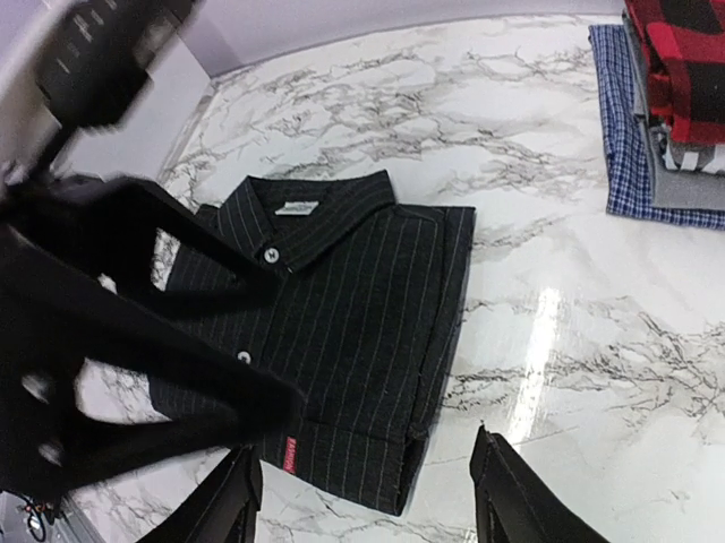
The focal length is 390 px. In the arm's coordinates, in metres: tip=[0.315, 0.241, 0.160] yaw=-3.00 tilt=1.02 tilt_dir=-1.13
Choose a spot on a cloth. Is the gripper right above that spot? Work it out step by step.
Cloth: at (358, 330)
Where the gripper would land: (463, 457)
Gap right in the picture ≈ -0.055 m
Gap up in the picture ≈ 0.084 m
Picture right, in the arm's axes = (cos(yaw), sin(yaw)) = (cos(-3.00), sin(-3.00)) = (-0.990, -0.141)
Picture up, in the arm's axes = (-sin(yaw), cos(yaw)) = (0.141, -0.990)
Move = gap right × picture right + gap up × picture up = -0.055 × (-0.990, -0.141) + 0.084 × (0.141, -0.990) = (0.066, -0.075) m
New position = tip + move = (0.315, 0.241) + (0.066, -0.075) = (0.381, 0.166) m
Distance to move = √(0.066² + (-0.075)²) = 0.100 m
Lined up (within 0.02 m)? 0.100 ≥ 0.02, so no
